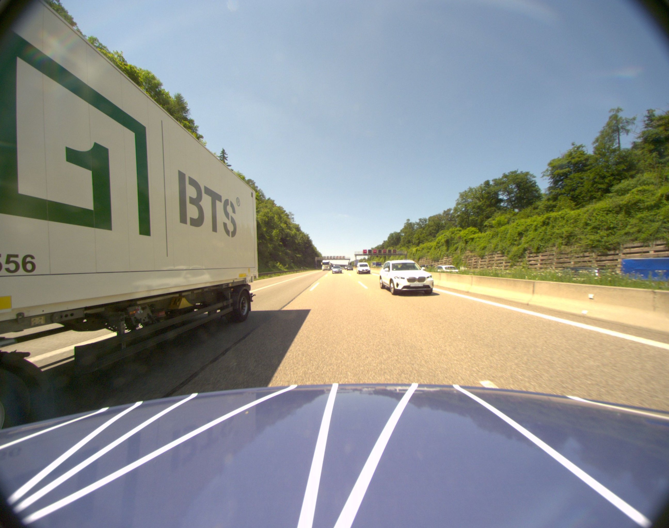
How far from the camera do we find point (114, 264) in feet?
9.13

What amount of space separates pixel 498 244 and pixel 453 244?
17.0 m

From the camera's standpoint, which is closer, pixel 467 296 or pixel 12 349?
pixel 12 349

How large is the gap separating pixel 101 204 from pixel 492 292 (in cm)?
1154

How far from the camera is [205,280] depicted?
15.4ft

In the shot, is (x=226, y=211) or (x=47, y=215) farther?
(x=226, y=211)

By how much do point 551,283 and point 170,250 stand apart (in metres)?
10.6

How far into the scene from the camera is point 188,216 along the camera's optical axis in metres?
4.22

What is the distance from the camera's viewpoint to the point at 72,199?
237 centimetres

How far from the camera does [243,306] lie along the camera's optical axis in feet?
22.0

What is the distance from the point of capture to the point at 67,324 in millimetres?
2332

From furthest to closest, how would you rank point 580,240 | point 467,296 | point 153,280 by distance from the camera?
1. point 580,240
2. point 467,296
3. point 153,280

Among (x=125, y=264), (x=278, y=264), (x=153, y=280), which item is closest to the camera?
(x=125, y=264)

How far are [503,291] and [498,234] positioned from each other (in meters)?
44.0

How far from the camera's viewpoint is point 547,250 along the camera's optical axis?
109 feet

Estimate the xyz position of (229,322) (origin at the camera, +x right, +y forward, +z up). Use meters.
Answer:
(-2.84, 6.27, -1.48)

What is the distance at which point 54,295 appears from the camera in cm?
220

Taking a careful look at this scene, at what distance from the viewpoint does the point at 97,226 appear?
8.53 ft

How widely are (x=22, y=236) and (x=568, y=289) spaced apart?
10181mm

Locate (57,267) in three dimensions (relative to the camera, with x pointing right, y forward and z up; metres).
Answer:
(-2.63, 2.22, -0.01)

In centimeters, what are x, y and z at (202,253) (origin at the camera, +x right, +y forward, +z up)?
(-262, 463, 25)

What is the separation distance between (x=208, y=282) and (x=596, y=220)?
131ft

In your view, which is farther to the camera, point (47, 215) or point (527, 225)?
point (527, 225)
